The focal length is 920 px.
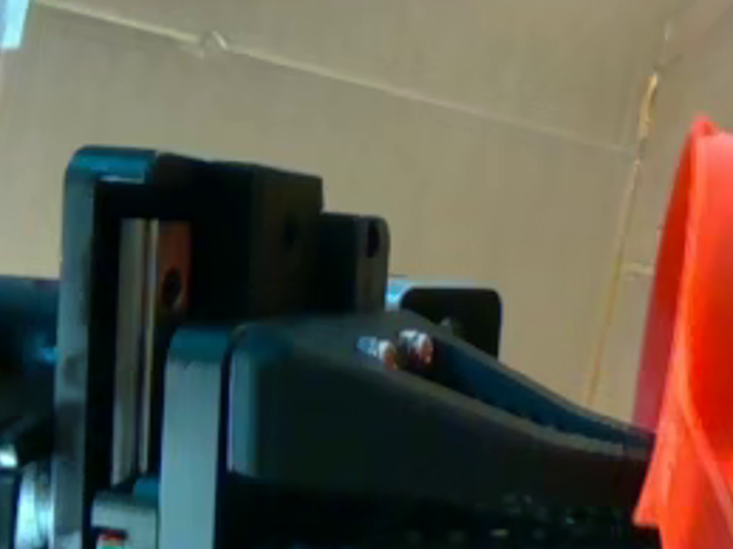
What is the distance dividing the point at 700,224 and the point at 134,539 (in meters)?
0.089

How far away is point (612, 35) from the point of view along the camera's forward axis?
0.911 meters

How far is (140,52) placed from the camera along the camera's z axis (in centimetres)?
88.9

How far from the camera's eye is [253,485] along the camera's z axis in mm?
136

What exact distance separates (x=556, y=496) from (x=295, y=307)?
0.061 m

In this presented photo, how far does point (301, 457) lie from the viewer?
132mm

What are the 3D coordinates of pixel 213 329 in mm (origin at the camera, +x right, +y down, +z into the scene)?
(-20, 8, 136)

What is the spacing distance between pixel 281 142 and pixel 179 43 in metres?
0.123

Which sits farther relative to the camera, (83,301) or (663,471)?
(83,301)

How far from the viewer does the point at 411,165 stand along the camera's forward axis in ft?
2.951

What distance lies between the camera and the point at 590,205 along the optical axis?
35.68 inches

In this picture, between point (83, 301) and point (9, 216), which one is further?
point (9, 216)

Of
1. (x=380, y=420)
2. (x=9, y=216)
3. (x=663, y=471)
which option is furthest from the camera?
(x=9, y=216)

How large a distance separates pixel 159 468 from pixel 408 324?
0.172 ft

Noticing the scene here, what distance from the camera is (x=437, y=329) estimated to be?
0.575ft

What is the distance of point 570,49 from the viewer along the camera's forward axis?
909 millimetres

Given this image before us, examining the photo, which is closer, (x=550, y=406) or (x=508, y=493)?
(x=508, y=493)

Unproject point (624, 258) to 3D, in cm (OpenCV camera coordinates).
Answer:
(25.5, -1.6, 88.4)

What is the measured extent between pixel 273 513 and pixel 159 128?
785 millimetres

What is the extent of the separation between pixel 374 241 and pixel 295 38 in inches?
29.36

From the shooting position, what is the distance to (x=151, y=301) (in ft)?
0.463

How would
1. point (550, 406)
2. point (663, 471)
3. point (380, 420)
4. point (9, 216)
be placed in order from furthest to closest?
point (9, 216) > point (550, 406) > point (380, 420) > point (663, 471)

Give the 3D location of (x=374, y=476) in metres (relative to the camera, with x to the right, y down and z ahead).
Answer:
(0.002, 0.029, 0.133)
